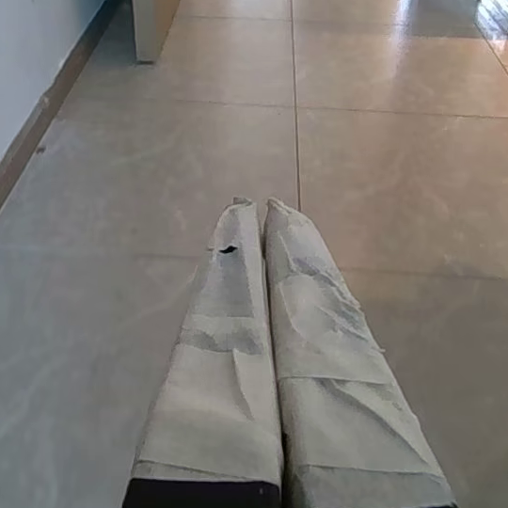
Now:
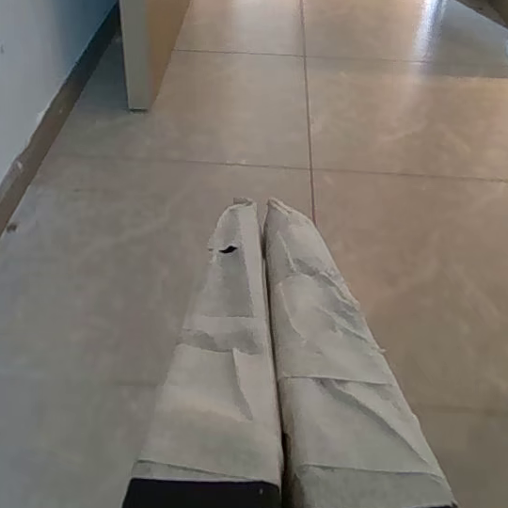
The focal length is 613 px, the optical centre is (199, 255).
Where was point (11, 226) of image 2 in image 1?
[40, 148]
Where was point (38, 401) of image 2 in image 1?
[71, 267]
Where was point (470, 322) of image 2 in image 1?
[424, 215]
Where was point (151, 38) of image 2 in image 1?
out of view
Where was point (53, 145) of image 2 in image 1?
[72, 89]
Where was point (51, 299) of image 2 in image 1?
[78, 199]
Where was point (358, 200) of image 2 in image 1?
[335, 130]
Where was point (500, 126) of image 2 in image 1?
[461, 75]
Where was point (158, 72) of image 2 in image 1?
[162, 31]
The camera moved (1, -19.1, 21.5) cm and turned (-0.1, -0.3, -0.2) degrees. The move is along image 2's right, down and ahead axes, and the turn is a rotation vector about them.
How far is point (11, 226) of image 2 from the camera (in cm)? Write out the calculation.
In image 1: (40, 148)
Lens distortion: small
Corrected for the turn = (40, 148) rotated by (0.1, 0.3, 0.2) degrees = (44, 146)
Parallax in y = 146 - 226 = -80 px
Pixels from centre = 146 - 255 = -109 px
Depth = (focal length * move down - pixels from centre * move ahead) / parallax = (613 * (-19.1) - (-109) * 21.5) / (-80) = (-11708.3 - (-2343.5)) / (-80) = -9364.8 / (-80) = 117.1 cm
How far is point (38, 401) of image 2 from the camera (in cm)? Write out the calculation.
In image 1: (71, 267)
Lens distortion: small
Corrected for the turn = (71, 267) rotated by (0.1, 0.3, 0.2) degrees = (74, 265)
Parallax in y = 265 - 401 = -136 px
Pixels from centre = 265 - 255 = 10 px
Depth = (focal length * move down - pixels from centre * move ahead) / parallax = (613 * (-19.1) - 10 * 21.5) / (-136) = (-11708.3 - 215) / (-136) = -11923.3 / (-136) = 87.7 cm
